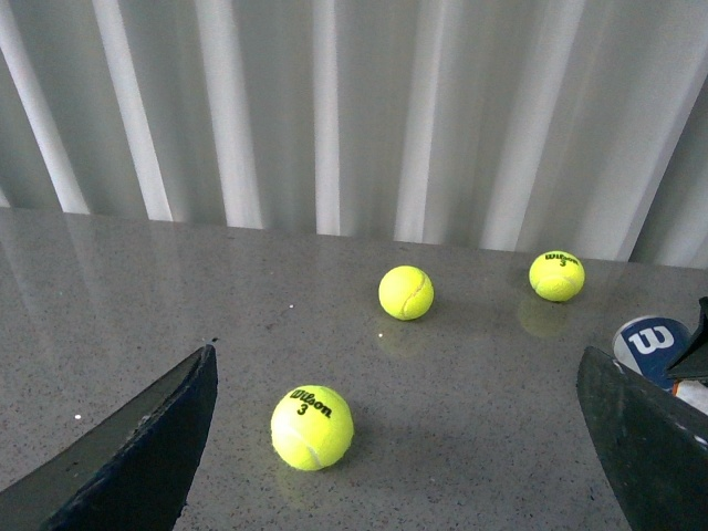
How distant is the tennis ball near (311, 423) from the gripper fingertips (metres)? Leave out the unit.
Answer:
0.268
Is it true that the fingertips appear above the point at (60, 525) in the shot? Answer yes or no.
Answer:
yes
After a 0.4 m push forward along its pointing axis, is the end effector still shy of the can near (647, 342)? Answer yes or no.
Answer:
no
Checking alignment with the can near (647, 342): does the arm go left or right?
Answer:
right
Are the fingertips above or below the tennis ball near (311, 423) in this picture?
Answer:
above
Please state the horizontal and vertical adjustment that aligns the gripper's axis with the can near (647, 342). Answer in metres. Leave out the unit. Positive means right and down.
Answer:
[0.228, 0.155]
